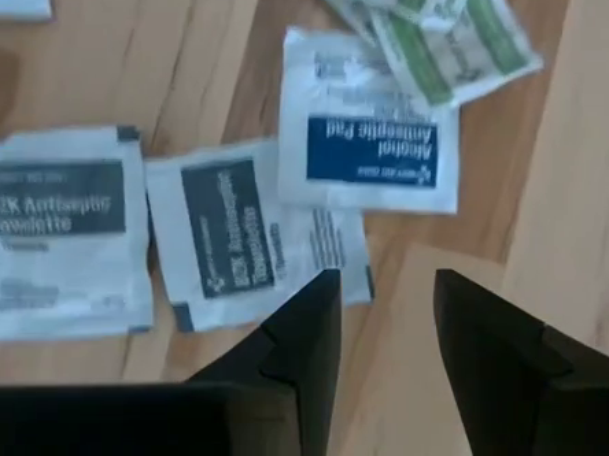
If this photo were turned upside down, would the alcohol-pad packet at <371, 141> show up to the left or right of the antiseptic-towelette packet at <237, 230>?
left

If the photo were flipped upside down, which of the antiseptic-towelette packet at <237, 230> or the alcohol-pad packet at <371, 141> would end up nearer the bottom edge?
the alcohol-pad packet

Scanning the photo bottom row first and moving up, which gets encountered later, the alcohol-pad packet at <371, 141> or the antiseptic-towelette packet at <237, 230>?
the alcohol-pad packet

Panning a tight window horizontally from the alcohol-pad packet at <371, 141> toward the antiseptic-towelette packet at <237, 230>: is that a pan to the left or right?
left

